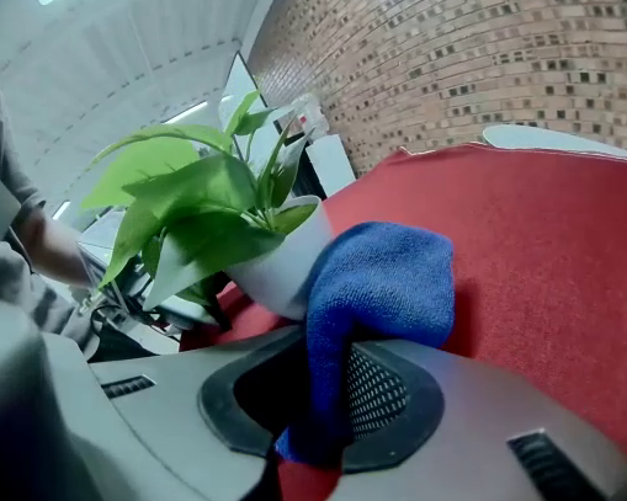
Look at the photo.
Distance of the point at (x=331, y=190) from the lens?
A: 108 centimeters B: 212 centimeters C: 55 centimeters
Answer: B
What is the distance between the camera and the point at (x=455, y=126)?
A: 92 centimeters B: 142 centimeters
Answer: A
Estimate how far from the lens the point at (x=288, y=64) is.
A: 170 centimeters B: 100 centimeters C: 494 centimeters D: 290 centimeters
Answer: A
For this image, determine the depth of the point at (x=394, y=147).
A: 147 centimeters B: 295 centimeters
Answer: A
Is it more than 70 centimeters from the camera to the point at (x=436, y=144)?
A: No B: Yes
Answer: B
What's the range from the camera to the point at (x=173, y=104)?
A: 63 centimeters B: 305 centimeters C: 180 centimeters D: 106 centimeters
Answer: B
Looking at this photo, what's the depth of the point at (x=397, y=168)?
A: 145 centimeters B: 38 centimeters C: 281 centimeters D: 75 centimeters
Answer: B
